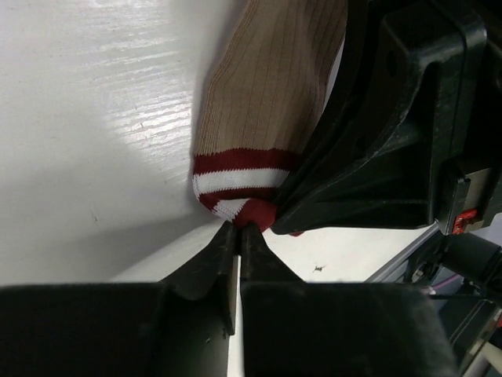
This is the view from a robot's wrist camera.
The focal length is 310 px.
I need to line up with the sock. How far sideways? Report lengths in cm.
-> right 1.0 cm
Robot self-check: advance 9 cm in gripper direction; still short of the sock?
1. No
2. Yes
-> 1. No
